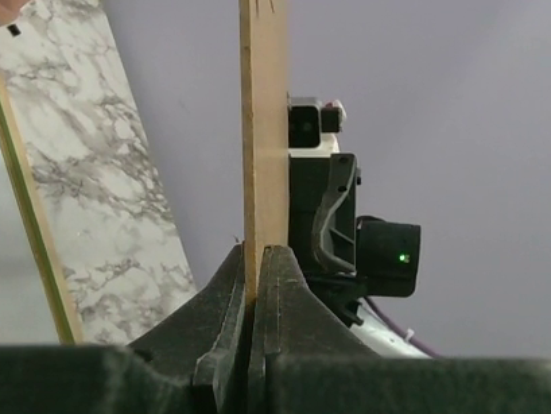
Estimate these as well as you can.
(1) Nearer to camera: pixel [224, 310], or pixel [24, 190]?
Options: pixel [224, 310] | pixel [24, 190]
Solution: pixel [224, 310]
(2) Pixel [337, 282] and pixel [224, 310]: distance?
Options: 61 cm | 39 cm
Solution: 39 cm
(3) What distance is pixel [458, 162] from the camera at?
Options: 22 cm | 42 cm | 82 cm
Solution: 82 cm
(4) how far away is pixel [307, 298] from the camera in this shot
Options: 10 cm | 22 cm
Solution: 10 cm
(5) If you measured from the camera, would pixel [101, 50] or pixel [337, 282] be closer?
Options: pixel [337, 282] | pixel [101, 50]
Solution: pixel [337, 282]
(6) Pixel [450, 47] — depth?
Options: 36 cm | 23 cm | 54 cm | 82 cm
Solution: 82 cm
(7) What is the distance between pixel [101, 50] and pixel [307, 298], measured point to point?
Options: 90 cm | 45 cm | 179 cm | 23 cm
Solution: 90 cm
